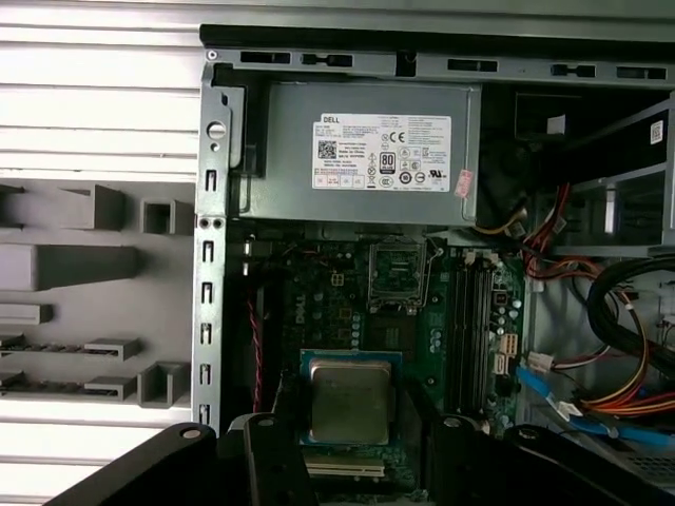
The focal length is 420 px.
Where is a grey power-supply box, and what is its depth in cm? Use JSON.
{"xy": [368, 148], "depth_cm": 23.6}
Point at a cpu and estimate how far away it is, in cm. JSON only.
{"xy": [347, 397], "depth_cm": 15.7}
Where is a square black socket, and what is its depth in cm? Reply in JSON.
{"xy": [399, 273], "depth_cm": 37.7}
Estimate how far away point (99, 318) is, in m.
0.393
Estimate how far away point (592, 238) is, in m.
0.382
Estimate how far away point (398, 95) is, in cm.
23.4
